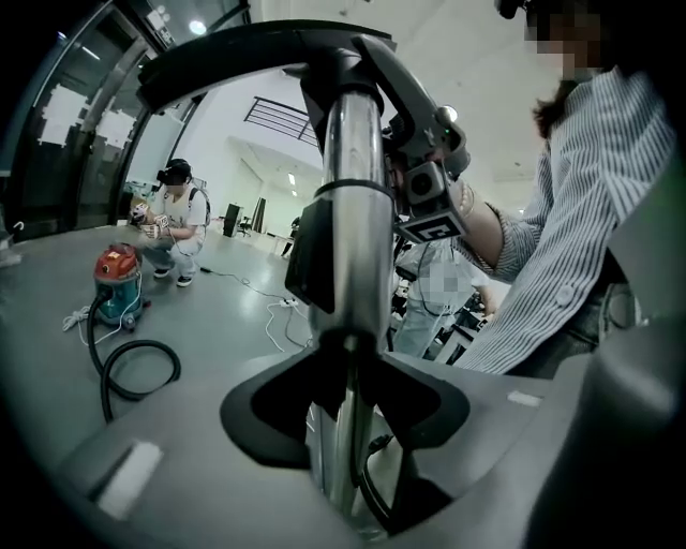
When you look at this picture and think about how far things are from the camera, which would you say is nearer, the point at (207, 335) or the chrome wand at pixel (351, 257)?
The chrome wand at pixel (351, 257).
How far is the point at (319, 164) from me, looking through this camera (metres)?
3.616 m.
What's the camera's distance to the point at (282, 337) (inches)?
50.1 in.
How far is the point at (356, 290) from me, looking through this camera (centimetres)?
8.7 cm.
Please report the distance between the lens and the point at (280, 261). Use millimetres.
3567 mm.
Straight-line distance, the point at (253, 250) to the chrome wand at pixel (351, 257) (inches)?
157.5 in.
